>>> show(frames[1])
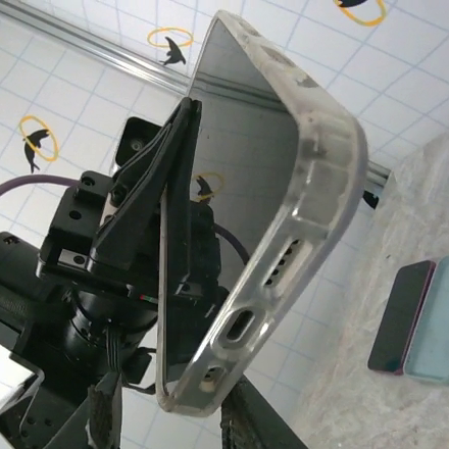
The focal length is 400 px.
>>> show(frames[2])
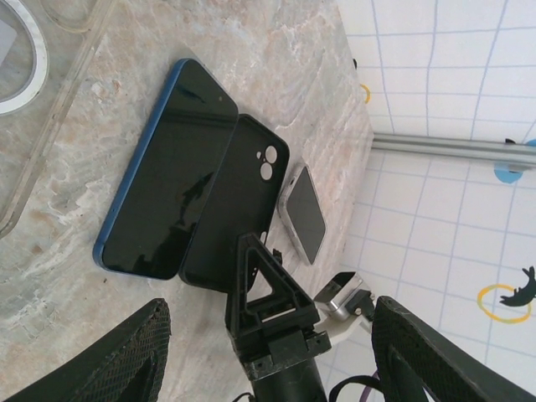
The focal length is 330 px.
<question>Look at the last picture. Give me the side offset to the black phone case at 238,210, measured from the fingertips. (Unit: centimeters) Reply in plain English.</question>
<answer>2.8 cm to the left to line up with the black phone case at 238,210.</answer>
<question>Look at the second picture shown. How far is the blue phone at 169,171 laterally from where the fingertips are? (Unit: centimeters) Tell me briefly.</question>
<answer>Something like 6.8 cm to the left.</answer>
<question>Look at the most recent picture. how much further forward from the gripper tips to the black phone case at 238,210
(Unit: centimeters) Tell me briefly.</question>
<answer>19.5 cm in the pointing direction.</answer>
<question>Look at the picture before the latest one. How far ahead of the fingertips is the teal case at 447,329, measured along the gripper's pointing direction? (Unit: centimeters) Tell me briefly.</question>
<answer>Around 26.9 cm to go.</answer>
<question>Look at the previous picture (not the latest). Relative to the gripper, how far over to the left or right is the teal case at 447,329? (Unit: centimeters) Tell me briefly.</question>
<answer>Something like 29.2 cm to the right.</answer>
